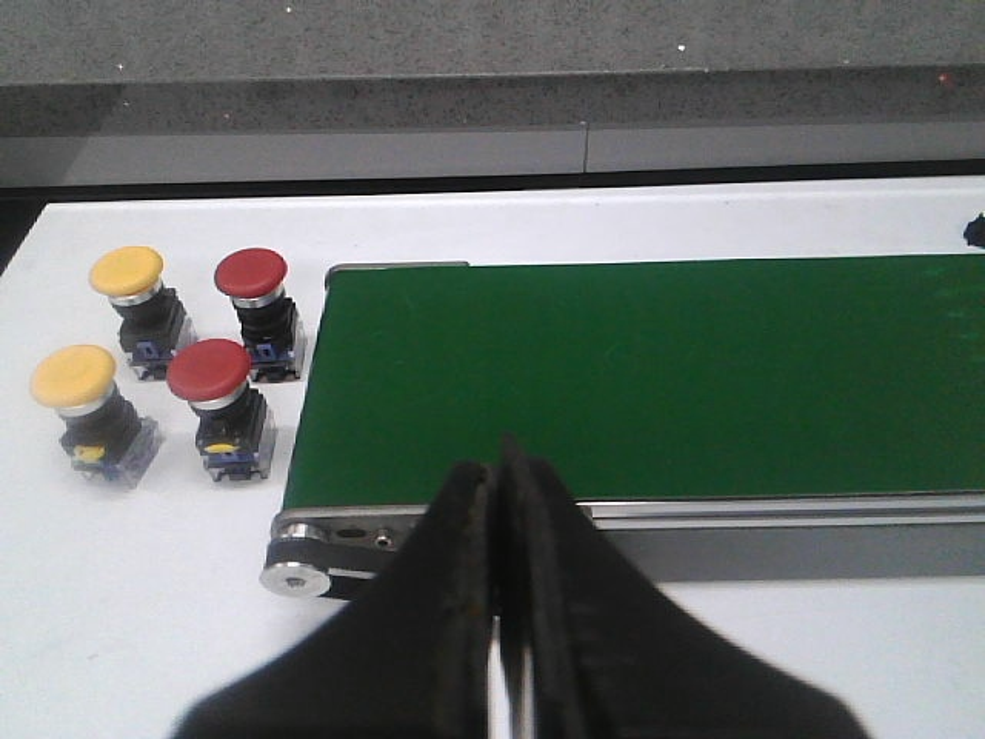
Question: What's the actual width across the yellow button at (128, 270) in mm? A rough figure will do. Write numbers in words.
Answer: thirty-six millimetres

Question: Between the yellow button at (128, 270) and the red button at (251, 273), what's the distance in mm? A rough figure will do. Write numbers in words.
Answer: sixty-seven millimetres

Question: Width of the red button at (251, 273) greater than 70 millimetres?
Answer: no

